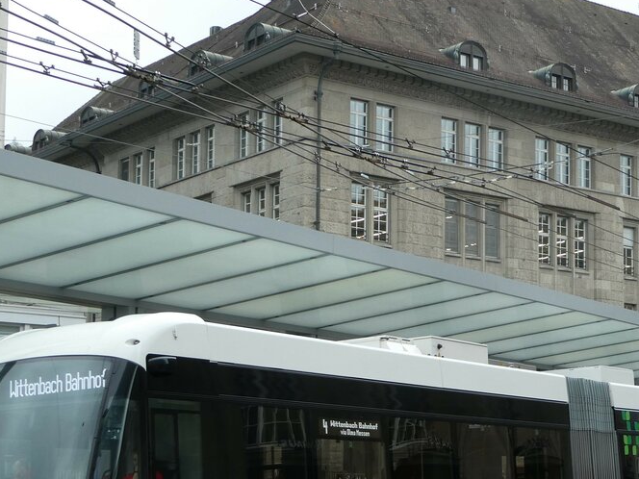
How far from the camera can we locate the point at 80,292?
730 inches

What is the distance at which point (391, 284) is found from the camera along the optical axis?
19889 mm

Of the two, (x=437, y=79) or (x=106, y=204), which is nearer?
(x=106, y=204)

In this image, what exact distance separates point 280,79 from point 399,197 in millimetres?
5865

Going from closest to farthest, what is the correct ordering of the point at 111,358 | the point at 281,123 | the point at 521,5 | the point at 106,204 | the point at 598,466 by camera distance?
the point at 111,358 < the point at 106,204 < the point at 598,466 < the point at 281,123 < the point at 521,5

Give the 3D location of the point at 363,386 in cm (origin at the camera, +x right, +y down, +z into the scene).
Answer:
(45, 153, 1491)

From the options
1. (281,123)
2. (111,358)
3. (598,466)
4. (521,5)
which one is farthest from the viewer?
(521,5)

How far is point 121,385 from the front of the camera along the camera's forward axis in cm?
1224

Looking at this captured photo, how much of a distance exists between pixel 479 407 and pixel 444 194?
27.5 meters

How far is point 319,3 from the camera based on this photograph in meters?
50.8

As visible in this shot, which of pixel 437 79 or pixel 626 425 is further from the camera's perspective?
pixel 437 79

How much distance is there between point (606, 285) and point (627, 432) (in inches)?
1416

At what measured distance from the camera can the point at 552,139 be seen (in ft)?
175

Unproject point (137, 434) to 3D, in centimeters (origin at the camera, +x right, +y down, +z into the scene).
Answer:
(-153, 164, 1216)

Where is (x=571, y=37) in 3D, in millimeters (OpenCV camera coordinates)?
(10640, -8531, 60554)

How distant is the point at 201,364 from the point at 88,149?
50.0 meters

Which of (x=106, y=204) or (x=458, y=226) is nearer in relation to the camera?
(x=106, y=204)

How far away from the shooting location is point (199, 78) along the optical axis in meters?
49.9

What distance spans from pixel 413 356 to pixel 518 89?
124 ft

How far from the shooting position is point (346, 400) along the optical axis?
1462 centimetres

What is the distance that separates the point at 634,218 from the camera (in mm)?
56596

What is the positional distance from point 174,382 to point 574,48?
162ft

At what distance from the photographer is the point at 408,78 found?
49.4 m
